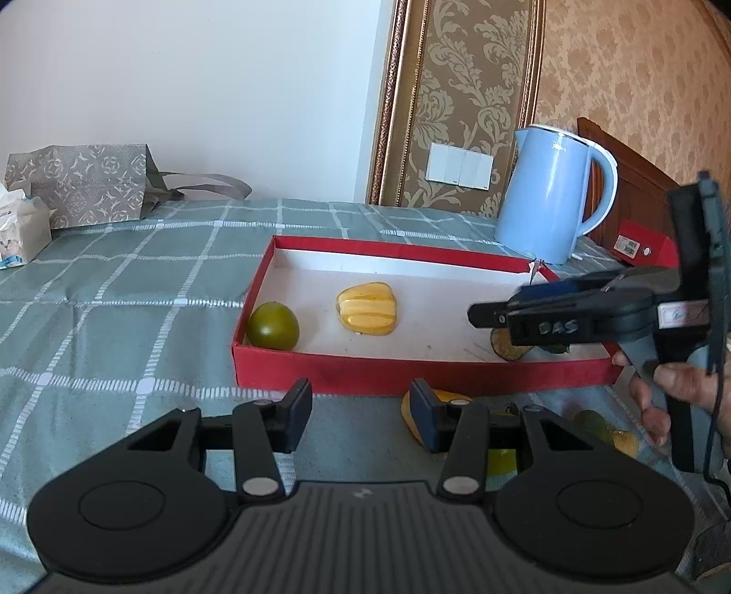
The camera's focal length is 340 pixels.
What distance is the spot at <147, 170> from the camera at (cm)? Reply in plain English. From the viewpoint of this photo, the spot at <147, 170> is 41.5cm away.
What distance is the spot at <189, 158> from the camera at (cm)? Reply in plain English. From the viewpoint of this photo, the spot at <189, 158> is 65.7cm away.
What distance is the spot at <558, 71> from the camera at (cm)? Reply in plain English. From the viewpoint of this photo, the spot at <558, 71> is 69.1cm away.
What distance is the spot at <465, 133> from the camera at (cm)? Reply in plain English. From the viewpoint of this photo, the spot at <465, 133> is 69.6cm away.
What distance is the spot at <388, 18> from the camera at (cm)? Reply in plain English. From the viewpoint of this photo, the spot at <388, 18> is 53.7cm away.
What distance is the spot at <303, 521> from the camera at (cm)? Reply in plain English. From the viewpoint of this photo, the spot at <303, 521> is 5.1cm away.
